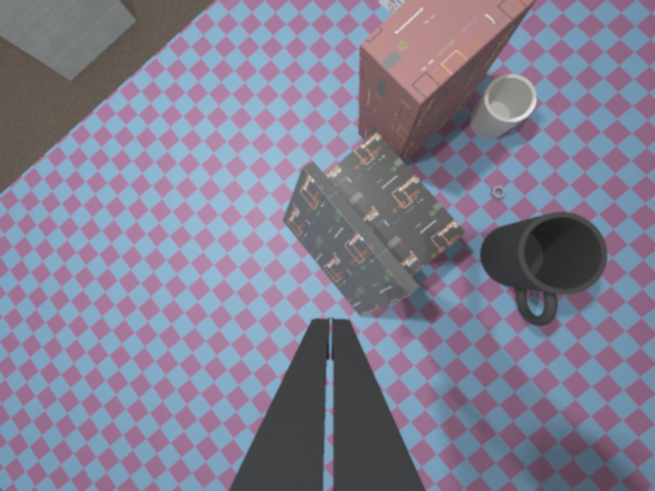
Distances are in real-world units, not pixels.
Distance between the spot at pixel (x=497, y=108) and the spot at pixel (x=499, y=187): 0.091 m
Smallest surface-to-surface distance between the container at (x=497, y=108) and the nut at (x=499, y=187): 0.057 m
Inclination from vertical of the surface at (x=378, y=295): 30°
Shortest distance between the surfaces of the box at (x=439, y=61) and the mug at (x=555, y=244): 0.127 m
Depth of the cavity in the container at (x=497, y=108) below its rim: 0.040 m
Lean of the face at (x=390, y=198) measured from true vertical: 90°
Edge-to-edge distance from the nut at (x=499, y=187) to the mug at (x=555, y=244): 0.031 m
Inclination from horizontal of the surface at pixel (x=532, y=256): 0°
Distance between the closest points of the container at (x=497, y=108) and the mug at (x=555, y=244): 0.099 m
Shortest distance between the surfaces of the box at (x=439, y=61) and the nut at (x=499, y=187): 0.091 m
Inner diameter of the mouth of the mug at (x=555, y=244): 0.062 m
